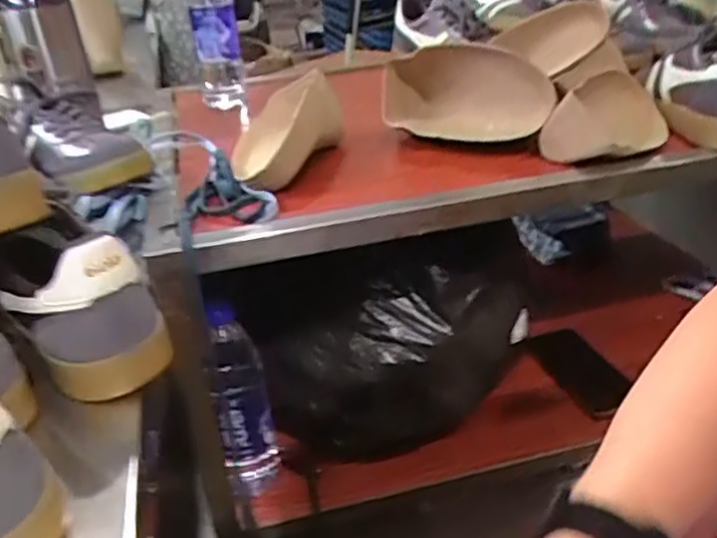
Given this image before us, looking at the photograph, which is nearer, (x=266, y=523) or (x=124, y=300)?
(x=124, y=300)

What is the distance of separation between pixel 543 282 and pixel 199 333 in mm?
656

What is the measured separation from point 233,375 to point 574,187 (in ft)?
1.259

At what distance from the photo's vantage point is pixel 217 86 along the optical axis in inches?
40.41

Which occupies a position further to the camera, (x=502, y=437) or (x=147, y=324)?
(x=502, y=437)

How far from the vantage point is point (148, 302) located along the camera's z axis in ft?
1.350

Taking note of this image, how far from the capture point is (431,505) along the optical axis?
730mm

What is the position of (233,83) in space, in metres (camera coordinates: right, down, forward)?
(-0.202, -0.299, 1.065)

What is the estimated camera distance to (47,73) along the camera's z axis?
0.758 m

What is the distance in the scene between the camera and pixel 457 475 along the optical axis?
0.725 m

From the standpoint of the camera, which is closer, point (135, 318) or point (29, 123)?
point (135, 318)

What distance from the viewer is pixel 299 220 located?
54.5cm

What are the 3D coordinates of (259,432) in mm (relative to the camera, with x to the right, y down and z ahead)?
(-103, 170, 688)

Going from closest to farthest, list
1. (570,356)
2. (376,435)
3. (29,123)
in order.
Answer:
1. (29,123)
2. (376,435)
3. (570,356)

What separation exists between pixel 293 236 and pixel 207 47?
0.511m

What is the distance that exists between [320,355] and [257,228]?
219 mm

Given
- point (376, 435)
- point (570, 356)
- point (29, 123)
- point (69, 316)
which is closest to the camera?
point (69, 316)

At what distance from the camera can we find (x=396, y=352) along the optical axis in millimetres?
708

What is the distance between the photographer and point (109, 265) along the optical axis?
1.261 feet

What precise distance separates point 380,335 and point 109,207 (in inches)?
11.92

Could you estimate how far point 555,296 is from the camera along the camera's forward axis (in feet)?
3.599

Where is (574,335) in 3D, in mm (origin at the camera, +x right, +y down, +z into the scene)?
(311, 96, 947)

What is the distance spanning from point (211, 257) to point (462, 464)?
383mm
